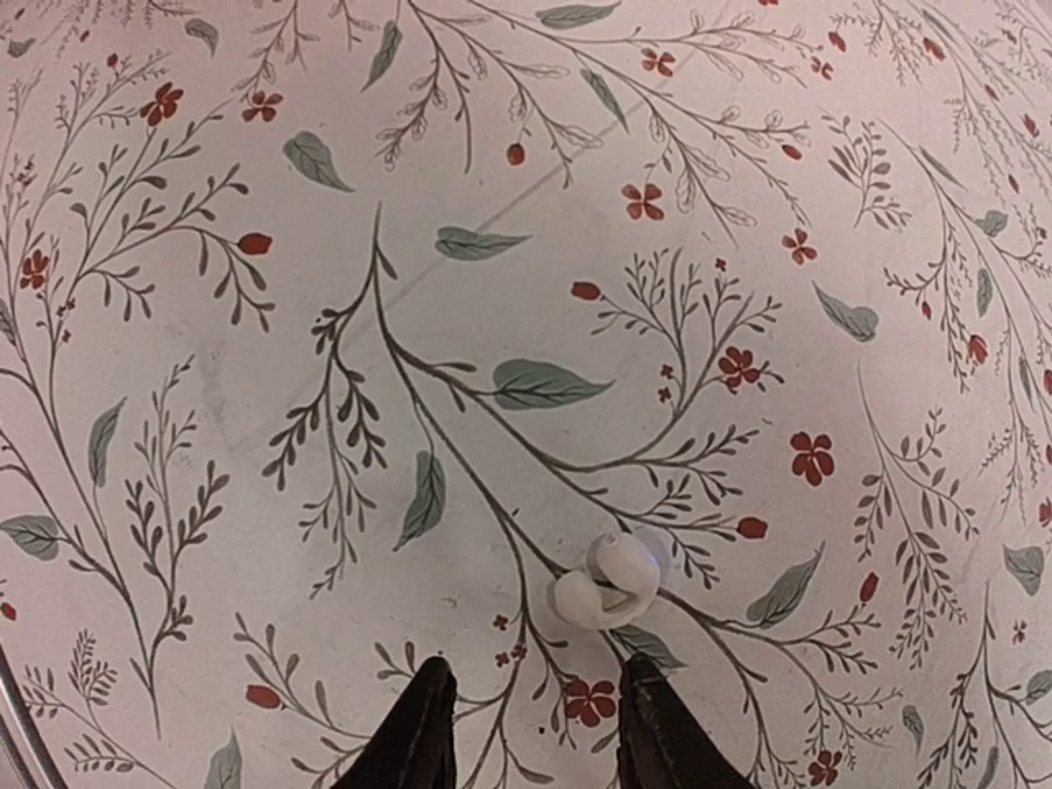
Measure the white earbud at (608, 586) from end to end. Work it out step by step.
True size: about 2.8 cm
Opposite edges: (572, 623), (647, 549)
Apparent size = sqrt((647 - 572)^2 + (623 - 549)^2) = 105 px
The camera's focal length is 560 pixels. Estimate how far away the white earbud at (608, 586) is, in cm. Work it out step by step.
Depth = focal length * true size / apparent size = 560 * 2.8 / 105 = 14.9 cm
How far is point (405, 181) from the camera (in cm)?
15.9
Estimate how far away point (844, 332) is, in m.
0.161
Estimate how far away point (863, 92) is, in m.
0.182
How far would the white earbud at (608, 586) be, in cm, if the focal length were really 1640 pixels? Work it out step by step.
Depth = focal length * true size / apparent size = 1640 * 2.8 / 105 = 43.7 cm
